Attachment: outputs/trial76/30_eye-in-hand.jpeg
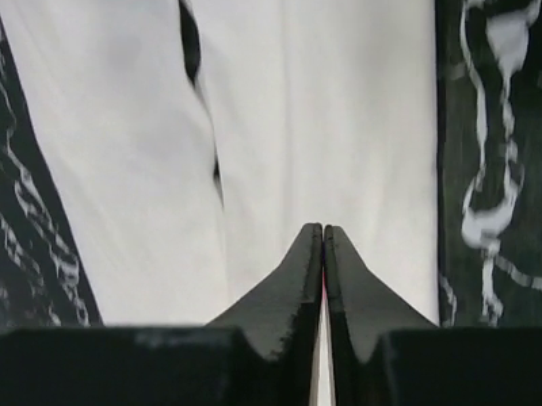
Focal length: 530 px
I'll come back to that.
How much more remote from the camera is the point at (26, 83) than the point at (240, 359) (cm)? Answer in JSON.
{"estimate_cm": 26.7}
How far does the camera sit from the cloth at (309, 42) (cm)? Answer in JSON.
{"estimate_cm": 20.8}
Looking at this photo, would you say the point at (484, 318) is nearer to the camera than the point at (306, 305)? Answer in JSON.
{"estimate": false}
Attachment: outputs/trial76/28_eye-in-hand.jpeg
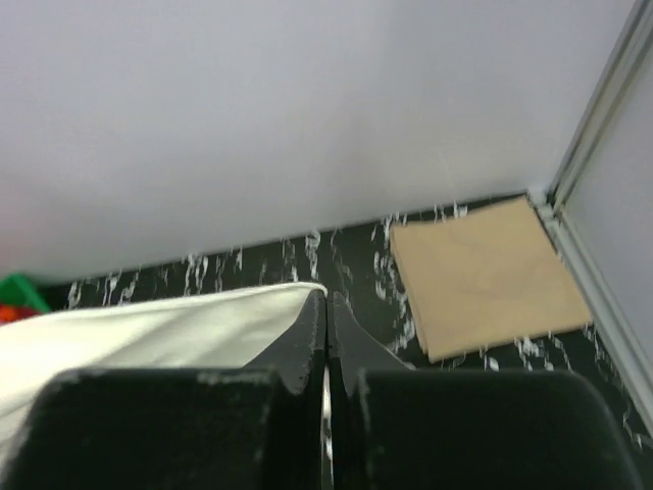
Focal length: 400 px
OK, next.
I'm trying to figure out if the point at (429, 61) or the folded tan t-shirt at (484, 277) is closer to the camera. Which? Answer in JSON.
{"estimate": "point at (429, 61)"}
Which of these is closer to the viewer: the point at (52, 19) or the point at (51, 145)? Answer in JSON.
{"estimate": "point at (52, 19)"}
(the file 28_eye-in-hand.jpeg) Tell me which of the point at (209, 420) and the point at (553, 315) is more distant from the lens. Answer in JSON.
{"estimate": "point at (553, 315)"}
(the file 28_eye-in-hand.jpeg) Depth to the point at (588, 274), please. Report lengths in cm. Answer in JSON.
{"estimate_cm": 60.0}
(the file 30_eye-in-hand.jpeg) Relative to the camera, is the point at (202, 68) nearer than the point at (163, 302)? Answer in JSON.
{"estimate": true}
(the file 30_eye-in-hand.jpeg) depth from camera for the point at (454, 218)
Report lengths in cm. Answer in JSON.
{"estimate_cm": 21.7}
